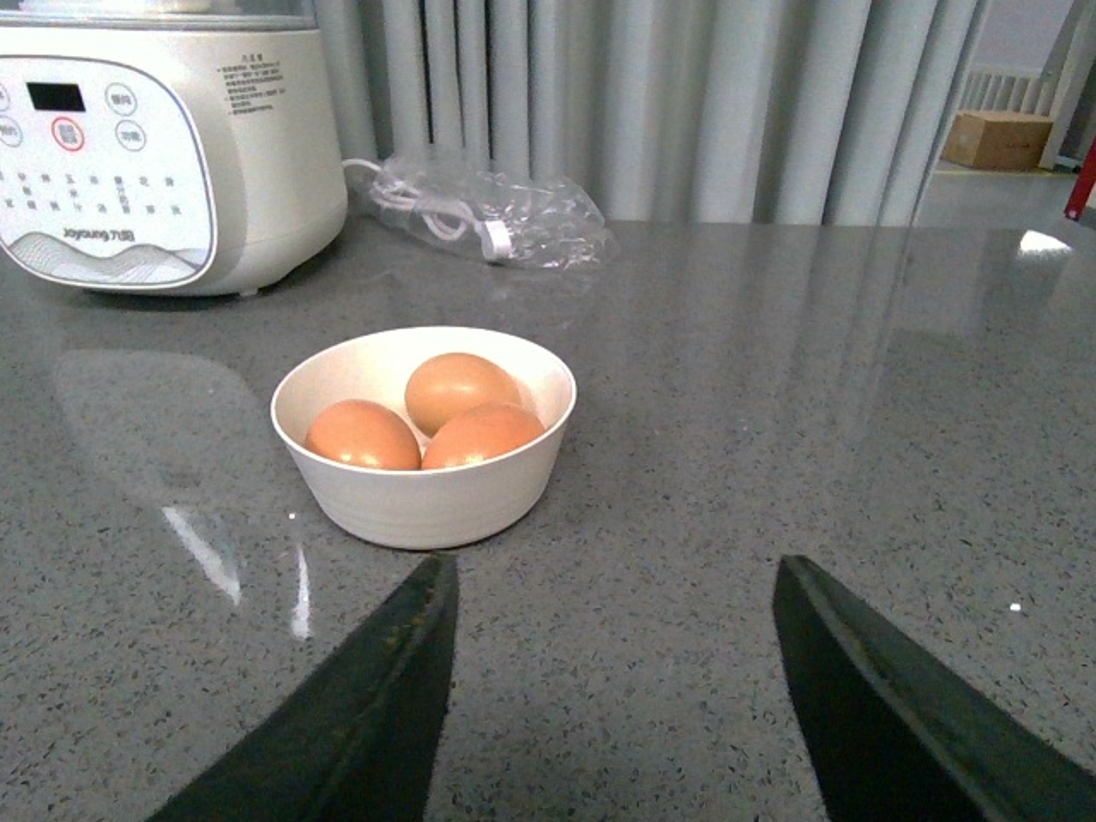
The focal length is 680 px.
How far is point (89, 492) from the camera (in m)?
0.288
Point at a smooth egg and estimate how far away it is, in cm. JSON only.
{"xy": [355, 432], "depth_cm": 25.5}
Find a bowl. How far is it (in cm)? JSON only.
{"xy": [447, 506], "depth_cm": 23.5}
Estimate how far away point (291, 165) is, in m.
0.448
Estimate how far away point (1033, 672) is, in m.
0.216
